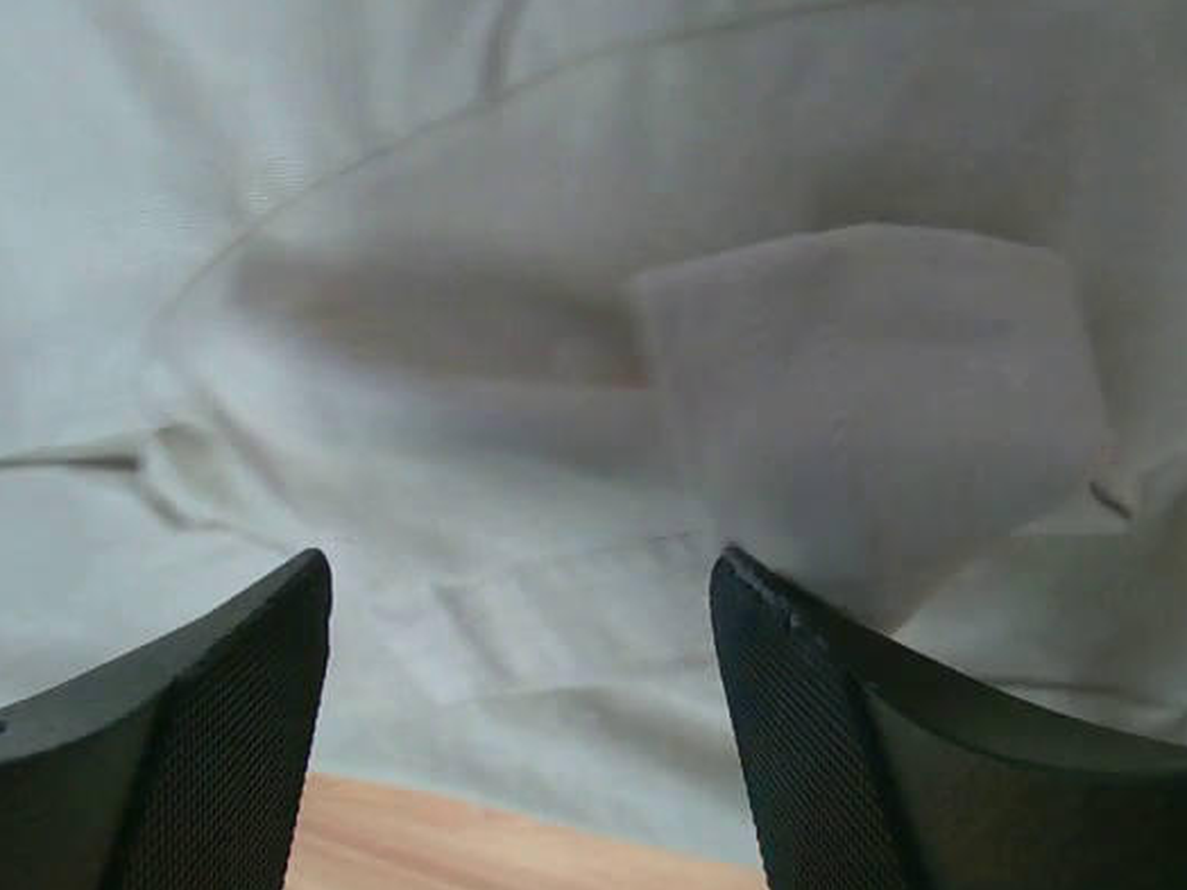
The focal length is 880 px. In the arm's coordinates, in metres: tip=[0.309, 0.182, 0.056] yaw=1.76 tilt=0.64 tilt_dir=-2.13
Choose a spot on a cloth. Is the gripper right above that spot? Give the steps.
Cloth: pixel (234, 243)
Going straight down, the gripper lands at: (577, 525)
Gap right in the picture ~ -0.084 m
Gap up in the picture ~ 0.044 m
Picture right, in the arm's axes = (cos(yaw), sin(yaw)) = (cos(1.76), sin(1.76)) = (-0.188, 0.982)
Picture up, in the arm's axes = (-sin(yaw), cos(yaw)) = (-0.982, -0.188)
Move = gap right * picture right + gap up * picture up = -0.084 * (-0.188, 0.982) + 0.044 * (-0.982, -0.188) = (-0.027, -0.091) m
Target = tip + move = (0.309, 0.182) + (-0.027, -0.091) = (0.282, 0.091) m
Distance to move = sqrt((-0.027)**2 + (-0.091)**2) = 0.095 m
Lined up (within 0.02 m)? 0.095 >= 0.02, so no
